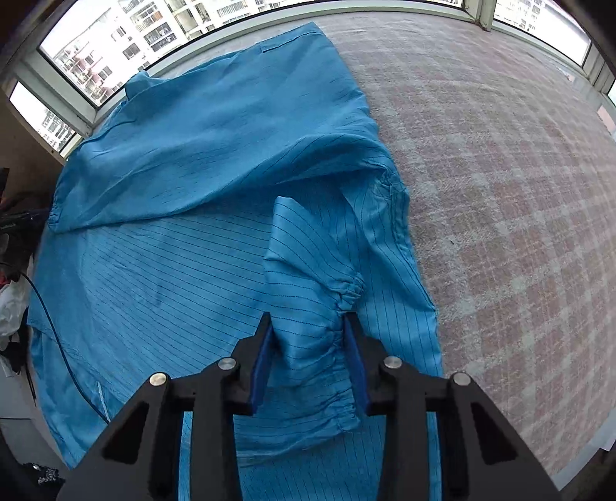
depth reading for the spot at pixel (240, 121): 18.0 cm.
the spot at pixel (194, 337) z-depth: 13.7 cm.
the spot at pixel (347, 399) depth (from camera): 10.6 cm.
camera depth of the spot at pixel (301, 374): 10.5 cm.
3D dist the spot at pixel (427, 399) to the spot at pixel (240, 121): 23.1 cm.
